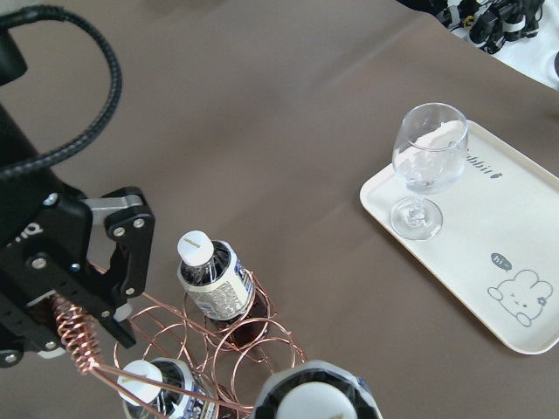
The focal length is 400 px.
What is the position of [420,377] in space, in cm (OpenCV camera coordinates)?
(16.4, 19.8, 47.2)

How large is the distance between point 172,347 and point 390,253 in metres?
0.325

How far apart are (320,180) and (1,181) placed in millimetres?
508

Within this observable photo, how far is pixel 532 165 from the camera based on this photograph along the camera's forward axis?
571 millimetres

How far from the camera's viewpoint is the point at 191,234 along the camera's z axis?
38.2 cm

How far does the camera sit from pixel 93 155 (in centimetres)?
76.8

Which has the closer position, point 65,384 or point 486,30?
point 65,384

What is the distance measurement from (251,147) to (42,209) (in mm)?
533

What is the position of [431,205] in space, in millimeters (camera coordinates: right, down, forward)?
(215, -4, 573)

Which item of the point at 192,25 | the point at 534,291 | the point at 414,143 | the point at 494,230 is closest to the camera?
the point at 414,143

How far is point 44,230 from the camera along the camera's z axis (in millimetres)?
186

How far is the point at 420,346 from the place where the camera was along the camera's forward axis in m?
0.488

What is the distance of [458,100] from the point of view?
0.661m

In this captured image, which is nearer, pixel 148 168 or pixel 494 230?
pixel 494 230

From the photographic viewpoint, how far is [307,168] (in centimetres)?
65.3

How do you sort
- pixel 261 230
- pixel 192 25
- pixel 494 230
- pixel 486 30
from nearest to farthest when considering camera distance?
pixel 494 230
pixel 261 230
pixel 486 30
pixel 192 25

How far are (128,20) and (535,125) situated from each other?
0.902 m

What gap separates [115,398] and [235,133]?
45.2cm

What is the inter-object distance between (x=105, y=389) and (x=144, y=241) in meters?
0.430

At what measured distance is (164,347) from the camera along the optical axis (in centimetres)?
55.2

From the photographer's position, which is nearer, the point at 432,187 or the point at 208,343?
the point at 432,187

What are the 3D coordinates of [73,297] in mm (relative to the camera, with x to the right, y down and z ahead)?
(-106, 46, 207)

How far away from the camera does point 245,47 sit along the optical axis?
83.7 cm
